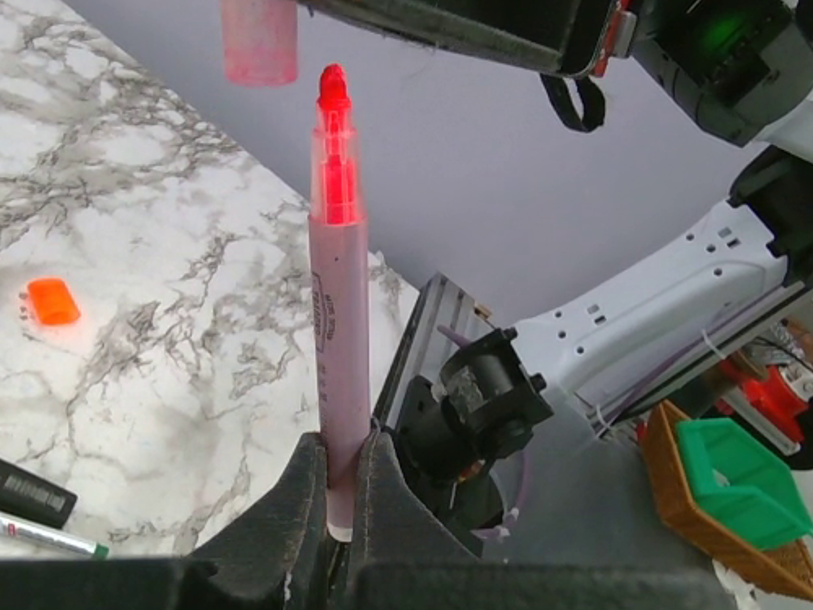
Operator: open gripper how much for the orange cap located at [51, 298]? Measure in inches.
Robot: It measures about 1.1 in.
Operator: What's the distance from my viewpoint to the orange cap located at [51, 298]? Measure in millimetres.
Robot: Looks like 443 mm.
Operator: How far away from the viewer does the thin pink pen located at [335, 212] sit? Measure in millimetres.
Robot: The camera is 115 mm from the thin pink pen located at [335, 212].
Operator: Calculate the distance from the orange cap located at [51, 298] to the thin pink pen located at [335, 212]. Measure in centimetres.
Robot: That's roughly 39.7 cm.
